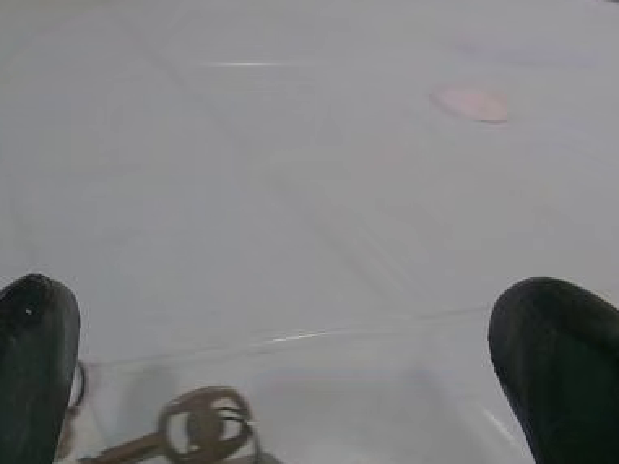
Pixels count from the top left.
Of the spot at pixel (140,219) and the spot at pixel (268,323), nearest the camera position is the spot at pixel (268,323).
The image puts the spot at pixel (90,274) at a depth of 21.9 cm.
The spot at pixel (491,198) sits 31.6 cm from the camera.
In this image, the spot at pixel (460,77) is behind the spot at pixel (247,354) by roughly 24.2 cm.
